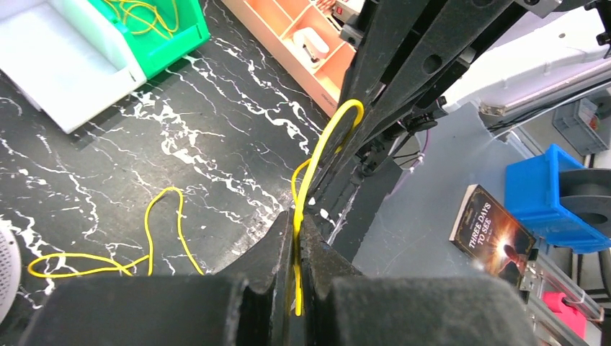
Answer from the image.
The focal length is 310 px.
(1) In this photo, does the surface at [132, 96] lie less than 0.64 metres from the point the shot was taken from?
A) No
B) Yes
Solution: B
(2) At what distance from the camera does the surface at [459, 143] appear?
A) 2.675 metres
B) 0.704 metres
C) 5.214 metres
D) 1.373 metres
Solution: B
(3) Tell me the distance between the surface at [38, 27] and the surface at [45, 152].
A) 1.136 metres
B) 0.604 metres
C) 0.171 metres
D) 0.322 metres
Solution: C
(4) Please tell me the depth of the surface at [38, 27] as seen from the camera.
A) 2.910 metres
B) 0.782 metres
C) 0.405 metres
D) 1.508 metres
Solution: C
(5) What's the depth to the surface at [45, 152]?
A) 0.178 metres
B) 0.378 metres
Solution: B
(6) Along the viewing direction, how far away is the surface at [252, 237]?
A) 0.811 metres
B) 0.147 metres
C) 0.260 metres
D) 0.459 metres
Solution: D
(7) distance camera the surface at [228, 82]
A) 0.503 metres
B) 1.002 metres
C) 1.995 metres
D) 3.971 metres
Solution: A
